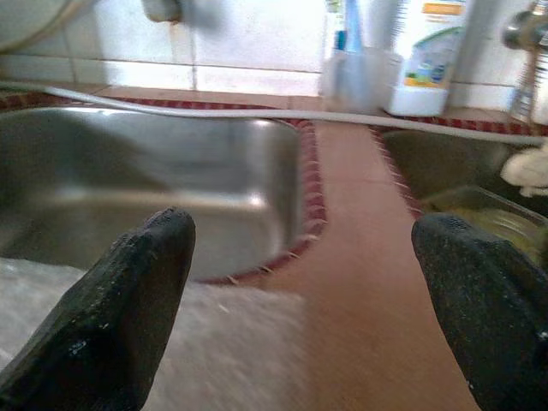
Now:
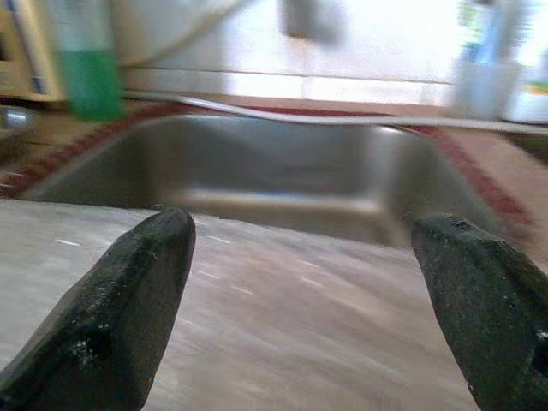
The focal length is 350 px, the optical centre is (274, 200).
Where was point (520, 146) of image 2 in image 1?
[379, 142]
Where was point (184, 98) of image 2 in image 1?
[50, 89]
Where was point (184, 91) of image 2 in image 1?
[62, 80]
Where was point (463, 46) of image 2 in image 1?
[334, 35]
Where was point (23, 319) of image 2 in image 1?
out of view
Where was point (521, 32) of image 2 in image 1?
[398, 20]
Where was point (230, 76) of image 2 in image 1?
[110, 65]
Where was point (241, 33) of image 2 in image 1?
[116, 18]
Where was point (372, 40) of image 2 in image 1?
[255, 27]
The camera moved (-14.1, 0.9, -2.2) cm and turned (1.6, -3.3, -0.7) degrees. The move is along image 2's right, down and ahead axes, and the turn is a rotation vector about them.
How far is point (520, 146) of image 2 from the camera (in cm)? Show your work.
In image 1: (379, 142)
Lens distortion: small
With the camera's turn undone = (379, 142) rotated by (-1.6, 3.3, 0.7) degrees = (402, 152)
Shift in x = 402 − 520 = -118 px
Pixels from centre = 402 − 274 = 128 px
Depth = (focal length × move right − pixels from centre × move ahead) / shift = (350 × (-14.1) − 128 × (-2.2)) / (-118) = (-4935 − (-281.6)) / (-118) = -4653.4 / (-118) = 39.4 cm
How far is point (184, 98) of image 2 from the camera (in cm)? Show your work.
In image 1: (50, 89)
Lens distortion: small
With the camera's turn undone = (50, 89) rotated by (-1.6, 3.3, 0.7) degrees = (80, 101)
Shift in x = 80 − 184 = -104 px
Pixels from centre = 80 − 274 = -194 px
Depth = (focal length × move right − pixels from centre × move ahead) / shift = (350 × (-14.1) − (-194) × (-2.2)) / (-104) = (-4935 − 426.8) / (-104) = -5361.8 / (-104) = 51.6 cm
